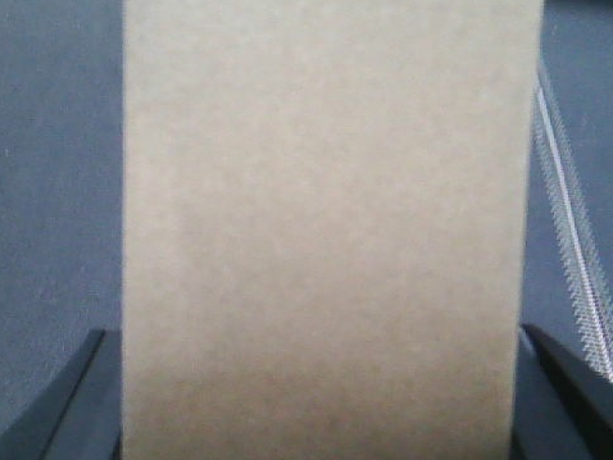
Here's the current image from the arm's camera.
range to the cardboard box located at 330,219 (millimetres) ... 75
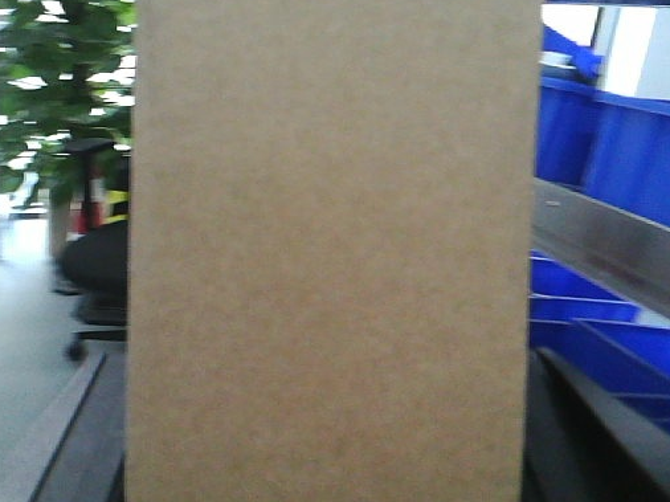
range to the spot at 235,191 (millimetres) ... 82
